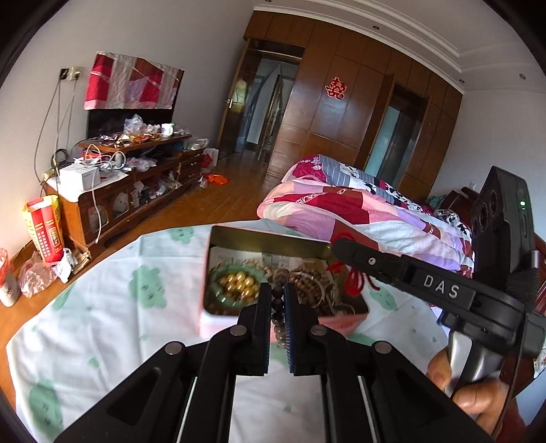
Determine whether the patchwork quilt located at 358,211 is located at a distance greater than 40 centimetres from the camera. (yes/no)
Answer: yes
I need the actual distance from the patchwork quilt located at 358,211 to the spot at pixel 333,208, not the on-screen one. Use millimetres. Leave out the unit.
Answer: 104
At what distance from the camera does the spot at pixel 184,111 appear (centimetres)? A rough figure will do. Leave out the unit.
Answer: 180
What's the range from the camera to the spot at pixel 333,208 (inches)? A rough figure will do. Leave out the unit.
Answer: 33
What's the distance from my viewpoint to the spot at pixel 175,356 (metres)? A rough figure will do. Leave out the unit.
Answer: 0.06
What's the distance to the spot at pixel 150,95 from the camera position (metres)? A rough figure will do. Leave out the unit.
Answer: 1.08
